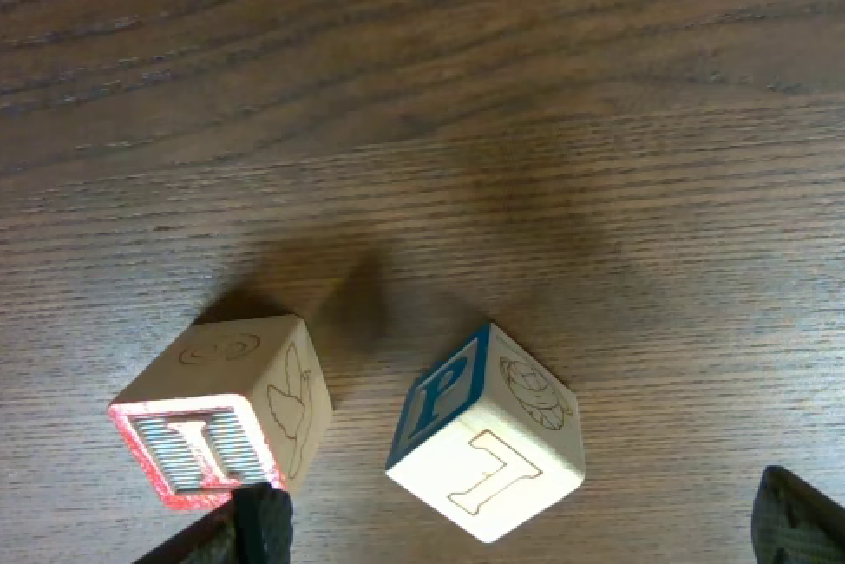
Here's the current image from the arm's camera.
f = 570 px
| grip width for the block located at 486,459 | 42 mm |
